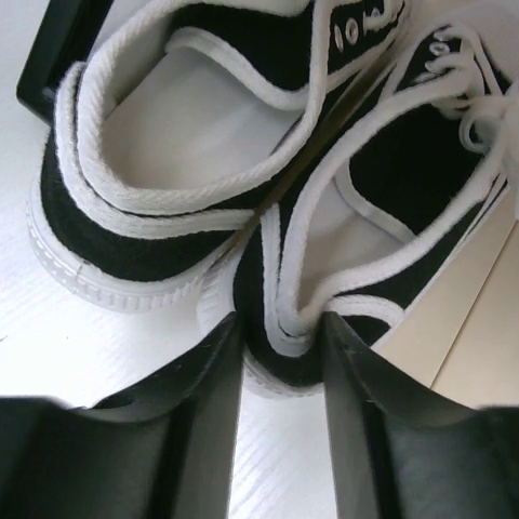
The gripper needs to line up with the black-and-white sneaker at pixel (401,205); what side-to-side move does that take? Around 5.3 centimetres right.
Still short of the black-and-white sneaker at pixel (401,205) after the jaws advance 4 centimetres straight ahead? Yes
